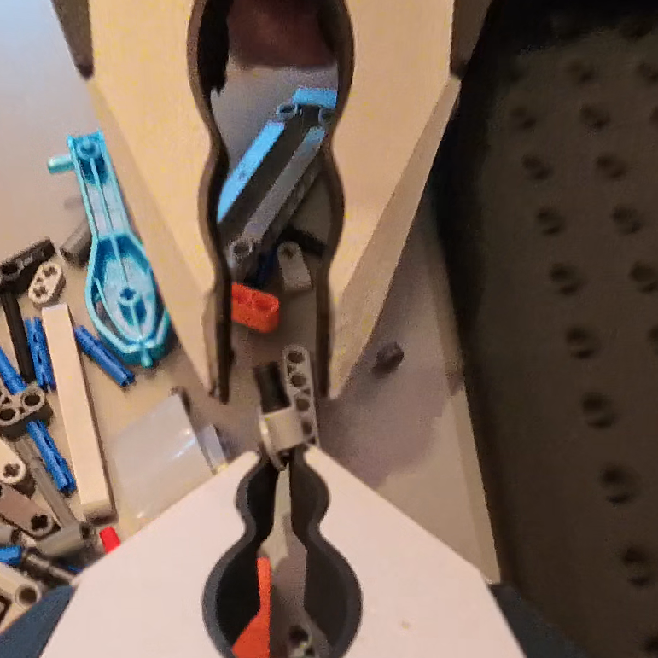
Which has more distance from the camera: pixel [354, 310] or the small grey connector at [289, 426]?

Pixel [354, 310] sits farther back.

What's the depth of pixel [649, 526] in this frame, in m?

Maybe 0.169 m.

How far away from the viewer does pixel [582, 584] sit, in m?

About 0.160 m.

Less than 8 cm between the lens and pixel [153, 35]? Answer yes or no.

No.

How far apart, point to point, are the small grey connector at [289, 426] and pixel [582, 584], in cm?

Best guess: 8.7 cm.

